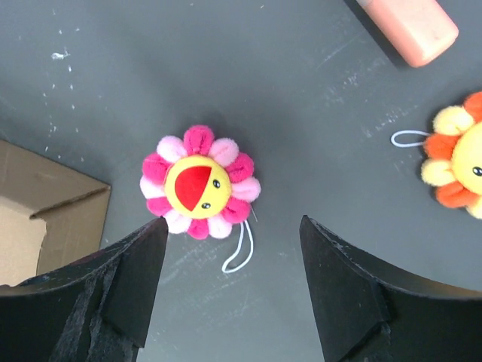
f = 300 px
- To sit in the horizontal centre of the image, should the paper box @ (x=53, y=205) move right or left?
a) right
b) left
- a
- Measured against the paper box @ (x=53, y=205), does the pink plush flower sit left or right in the frame?
a) left
b) right
- b
